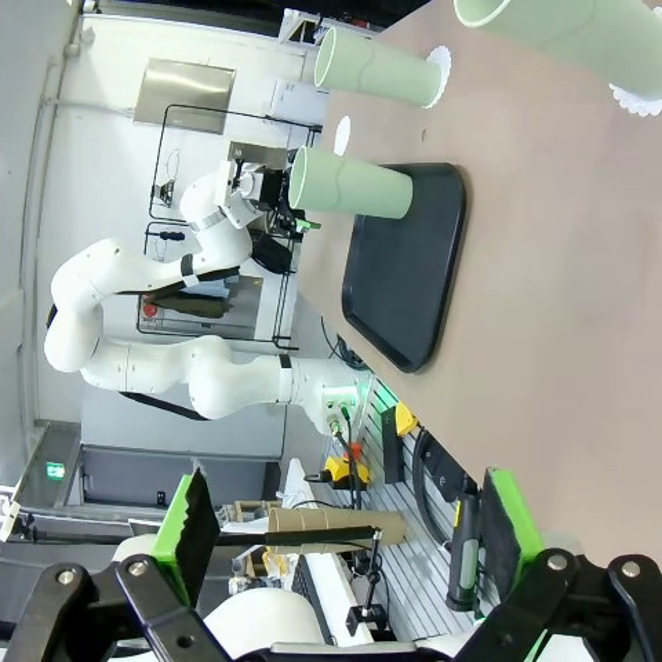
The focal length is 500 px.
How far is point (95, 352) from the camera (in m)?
1.00
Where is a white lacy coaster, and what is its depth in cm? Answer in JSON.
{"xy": [639, 106], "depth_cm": 30.3}
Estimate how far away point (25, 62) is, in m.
2.66
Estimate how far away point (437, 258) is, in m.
0.59
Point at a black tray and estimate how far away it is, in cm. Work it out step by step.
Location: (403, 261)
Edges: (383, 351), (420, 165)
Size in pixels = √((420 - 383)² + (351 - 165)²) = 190 px
Physical size ≈ 26.3 cm
Depth = focal length × physical size / size in pixels = 500 × 26.3 / 190 = 69.2 cm
